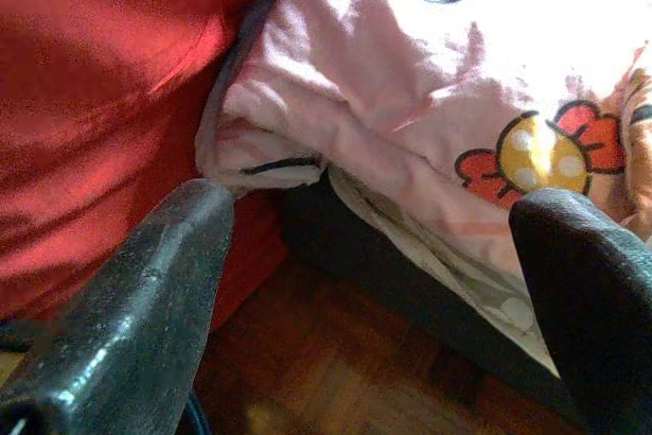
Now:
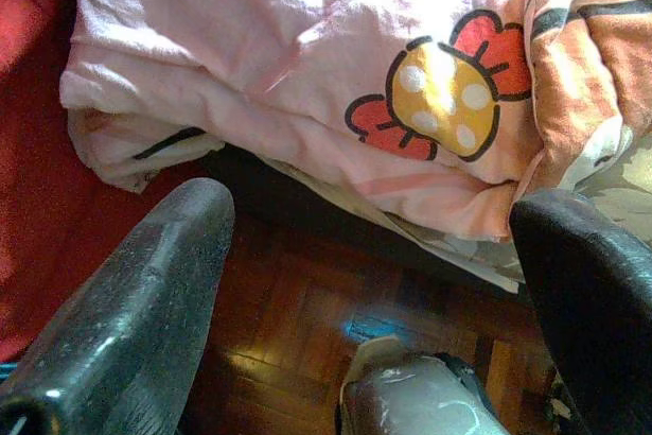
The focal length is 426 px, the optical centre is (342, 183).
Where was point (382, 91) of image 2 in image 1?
[492, 147]
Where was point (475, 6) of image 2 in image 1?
[578, 97]
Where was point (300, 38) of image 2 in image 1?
[433, 94]
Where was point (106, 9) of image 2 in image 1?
[283, 44]
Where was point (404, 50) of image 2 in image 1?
[519, 117]
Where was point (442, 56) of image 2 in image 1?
[546, 130]
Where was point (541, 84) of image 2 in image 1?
[636, 158]
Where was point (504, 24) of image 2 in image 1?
[602, 114]
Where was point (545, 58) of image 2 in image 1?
[642, 140]
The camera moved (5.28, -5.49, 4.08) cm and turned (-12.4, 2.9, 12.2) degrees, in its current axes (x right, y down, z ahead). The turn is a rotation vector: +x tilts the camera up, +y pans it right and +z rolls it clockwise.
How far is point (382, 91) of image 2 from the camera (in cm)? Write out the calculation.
Same point in image 1: (492, 147)
Lens distortion: small
Corrected for the turn = (492, 147) rotated by (12.4, -2.9, -12.2) degrees = (454, 23)
Parallax in x = 454 − 382 = 72 px
Pixels from centre = 454 − 342 = 112 px
Depth = (focal length × move right − pixels from centre × move ahead) ÷ parallax = (426 × 5.28 − 112 × 4.08) ÷ 72 = (2249.28 − 456.96) ÷ 72 = 1792.32 ÷ 72 = 24.9 cm
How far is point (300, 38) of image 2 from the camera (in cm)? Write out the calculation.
Same point in image 1: (433, 94)
Lens distortion: small
Corrected for the turn = (433, 94) rotated by (12.4, -2.9, -12.2) degrees = (384, -23)
Parallax in x = 384 − 300 = 84 px
Pixels from centre = 384 − 342 = 42 px
Depth = (focal length × move right − pixels from centre × move ahead) ÷ parallax = (426 × 5.28 − 42 × 4.08) ÷ 84 = (2249.28 − 171.36) ÷ 84 = 2077.92 ÷ 84 = 24.7 cm
